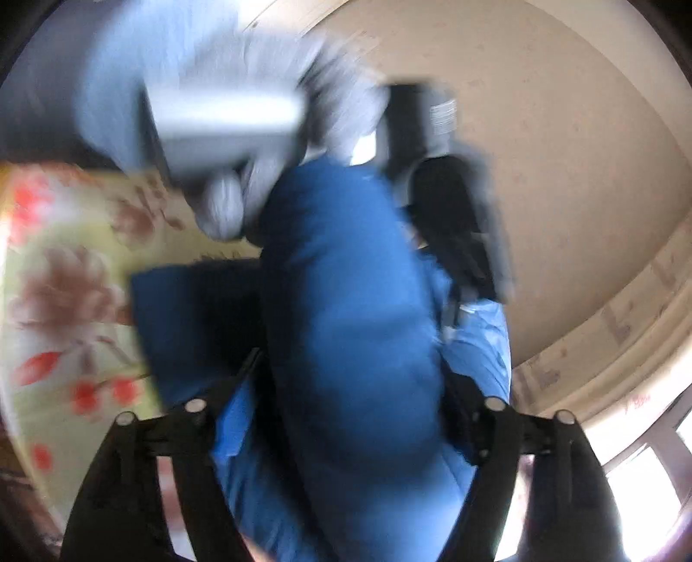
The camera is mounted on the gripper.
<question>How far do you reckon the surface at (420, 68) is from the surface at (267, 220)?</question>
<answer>161 centimetres or so.</answer>
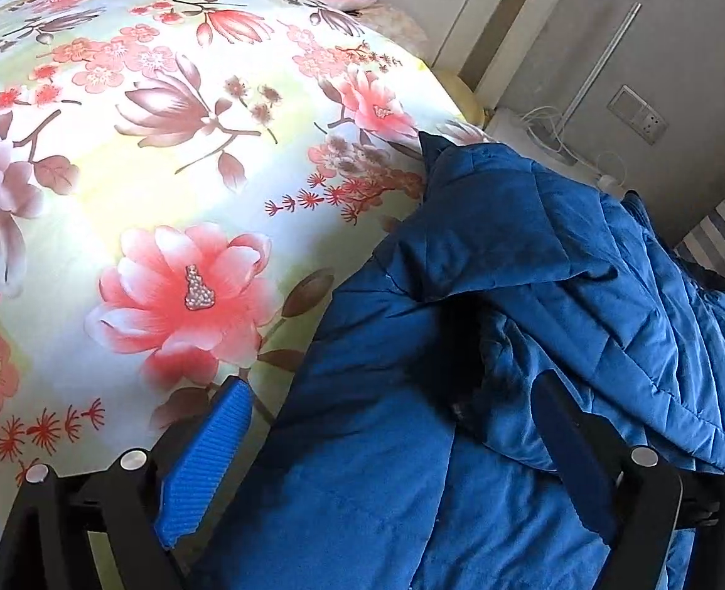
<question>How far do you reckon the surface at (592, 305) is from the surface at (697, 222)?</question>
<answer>113 centimetres or so.</answer>
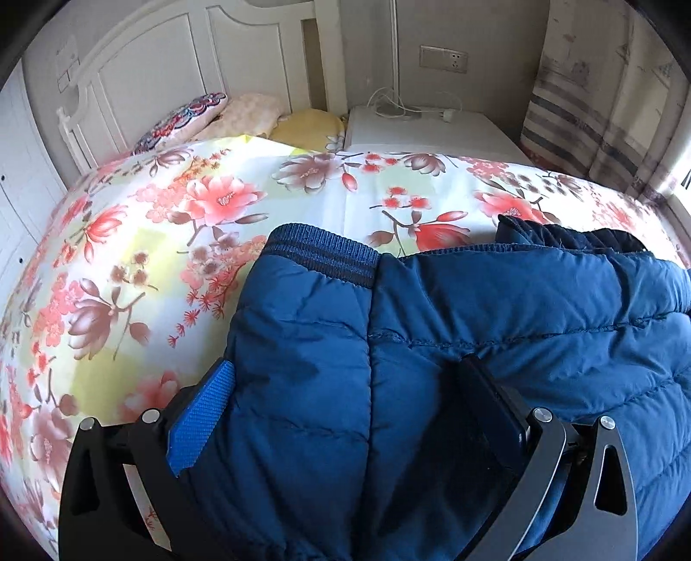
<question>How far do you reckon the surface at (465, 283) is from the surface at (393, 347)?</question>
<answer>4 centimetres or so.</answer>
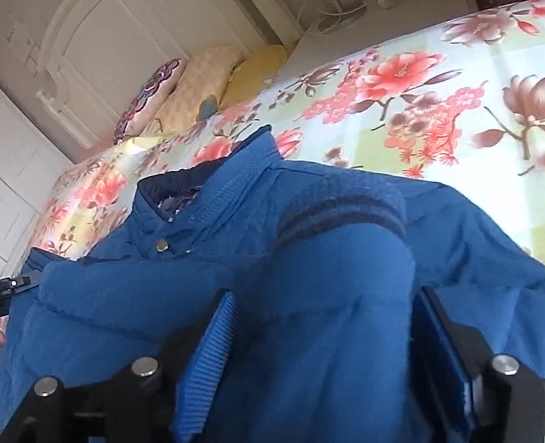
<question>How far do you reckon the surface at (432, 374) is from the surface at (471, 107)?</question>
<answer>20 centimetres or so.</answer>
